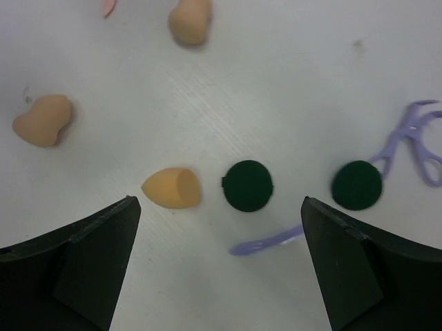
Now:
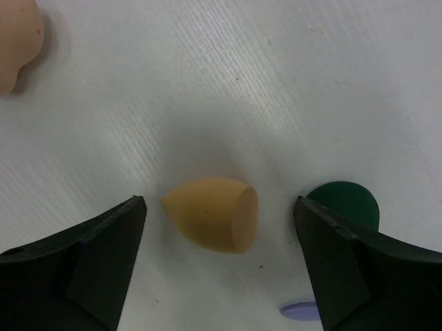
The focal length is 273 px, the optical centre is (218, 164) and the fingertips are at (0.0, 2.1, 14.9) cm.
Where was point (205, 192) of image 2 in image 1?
[162, 177]
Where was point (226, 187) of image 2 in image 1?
[171, 173]
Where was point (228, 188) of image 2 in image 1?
[172, 173]
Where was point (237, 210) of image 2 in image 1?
[178, 185]
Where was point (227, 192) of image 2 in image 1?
[172, 175]
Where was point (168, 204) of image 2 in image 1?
[145, 188]
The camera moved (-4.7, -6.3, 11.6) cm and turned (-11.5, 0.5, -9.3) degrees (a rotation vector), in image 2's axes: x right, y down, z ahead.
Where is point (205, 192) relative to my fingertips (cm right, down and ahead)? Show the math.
Same point in image 1: (162, 177)
Lens distortion: small
Corrected for the turn = (162, 177) rotated by (11.5, -0.5, 9.3) degrees = (162, 112)
Disparity in y = 112 - 192 = -80 px
Pixels from centre = 112 - 164 = -52 px
Depth = (focal length * move down - pixels from centre * move ahead) / disparity = (273 * (-6.3) - (-52) * 11.6) / (-80) = (-1719.9 - (-603.2)) / (-80) = -1116.7 / (-80) = 14.0 cm
Right of the camera = (x - centre x) * depth / focal length = (205 - 218) * 14.0 / 273 = -0.7 cm
Down from the camera = (y - centre y) * depth / focal length = (192 - 164) * 14.0 / 273 = 1.4 cm
Offset = (right, down, depth) - fingertips = (-0.7, 1.4, 14.0) - (0.0, 2.1, 14.9) = (-0.7, -0.7, -0.9) cm
Is that point where the fingertips would close? maybe
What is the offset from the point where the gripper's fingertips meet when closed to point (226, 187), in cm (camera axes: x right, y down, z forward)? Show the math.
Same point in image 1: (171, 173)
Lens distortion: small
Corrected for the turn = (171, 173) rotated by (11.5, -0.5, 9.3) degrees = (171, 110)
Disparity in y = 110 - 187 = -77 px
Pixels from centre = 110 - 164 = -54 px
Depth = (focal length * move down - pixels from centre * move ahead) / disparity = (273 * (-6.3) - (-54) * 11.6) / (-77) = (-1719.9 - (-626.4)) / (-77) = -1093.5 / (-77) = 14.2 cm
Right of the camera = (x - centre x) * depth / focal length = (226 - 218) * 14.2 / 273 = 0.4 cm
Down from the camera = (y - centre y) * depth / focal length = (187 - 164) * 14.2 / 273 = 1.2 cm
Offset = (right, down, depth) - fingertips = (0.4, 1.2, 14.2) - (0.0, 2.1, 14.9) = (0.4, -0.9, -0.7) cm
Is that point where the fingertips would close? maybe
